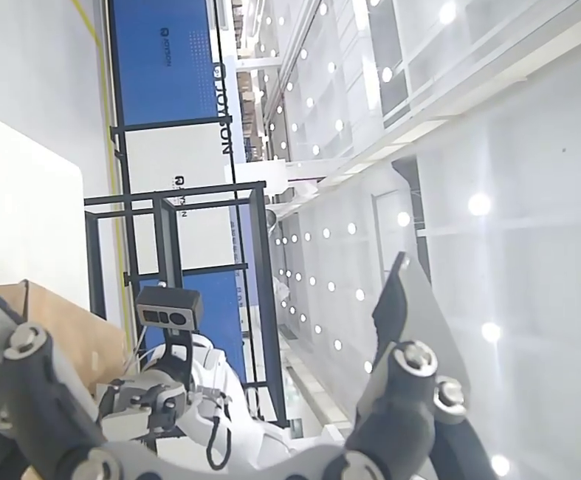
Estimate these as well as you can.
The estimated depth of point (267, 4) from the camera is 4.723 metres.
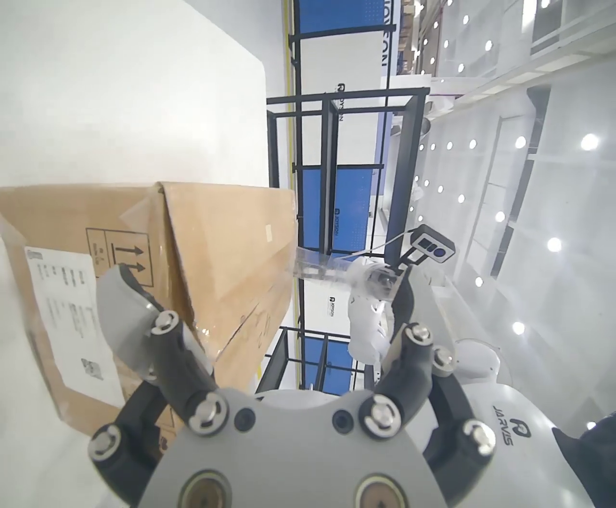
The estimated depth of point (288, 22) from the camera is 2.354 metres.
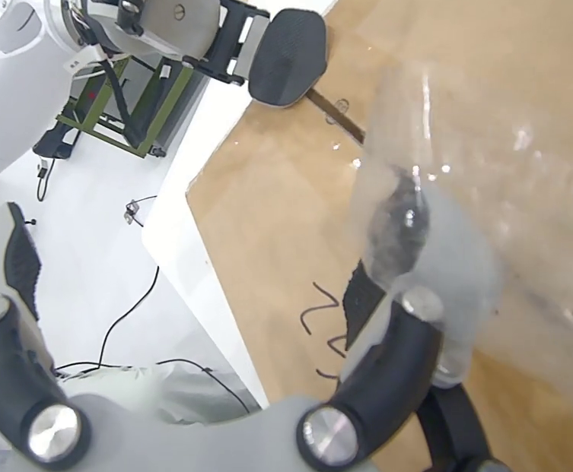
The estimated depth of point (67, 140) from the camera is 2.733 metres.
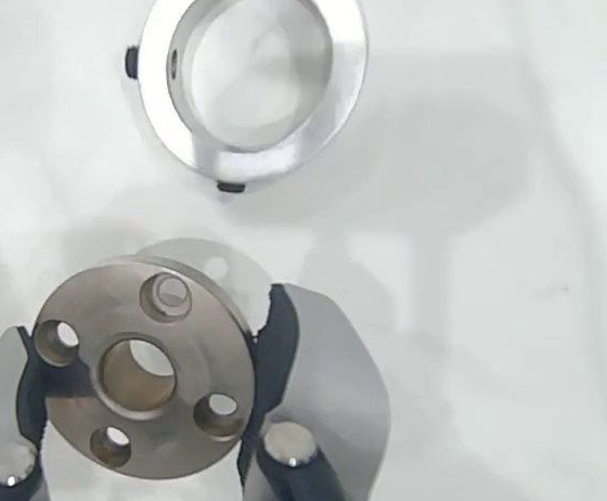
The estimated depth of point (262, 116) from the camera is 0.134 metres.
